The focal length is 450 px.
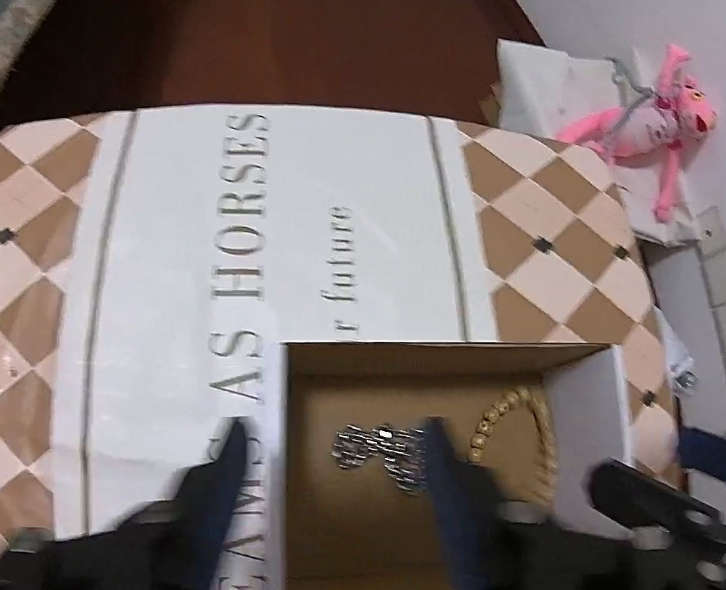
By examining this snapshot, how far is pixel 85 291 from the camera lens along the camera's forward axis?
0.765ft

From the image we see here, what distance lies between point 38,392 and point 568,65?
1017mm

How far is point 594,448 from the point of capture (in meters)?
0.22

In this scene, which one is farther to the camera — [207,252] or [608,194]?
[608,194]

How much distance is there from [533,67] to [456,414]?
2.651 feet

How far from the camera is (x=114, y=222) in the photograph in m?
0.25

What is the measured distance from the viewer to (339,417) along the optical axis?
23.9 cm

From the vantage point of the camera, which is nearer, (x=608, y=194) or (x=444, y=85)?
(x=608, y=194)

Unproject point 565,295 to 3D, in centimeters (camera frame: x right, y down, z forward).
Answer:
(14.8, -0.1, 30.3)

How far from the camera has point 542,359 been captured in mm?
232

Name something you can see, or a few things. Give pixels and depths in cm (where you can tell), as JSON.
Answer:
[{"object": "wooden bead bracelet", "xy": [529, 435]}, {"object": "silver chain", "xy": [384, 453]}, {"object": "open cardboard box", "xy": [591, 421], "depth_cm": 22.3}, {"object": "table", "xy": [176, 255], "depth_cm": 25.4}]

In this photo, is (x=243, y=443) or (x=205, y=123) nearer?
(x=243, y=443)

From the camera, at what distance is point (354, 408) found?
0.24m

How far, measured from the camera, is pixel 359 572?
0.695 feet

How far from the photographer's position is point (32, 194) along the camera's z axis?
0.24 meters

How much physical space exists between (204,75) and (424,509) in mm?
979

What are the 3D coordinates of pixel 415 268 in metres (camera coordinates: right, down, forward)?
(0.033, -0.017, 0.284)

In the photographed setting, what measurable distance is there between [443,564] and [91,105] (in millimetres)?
1044
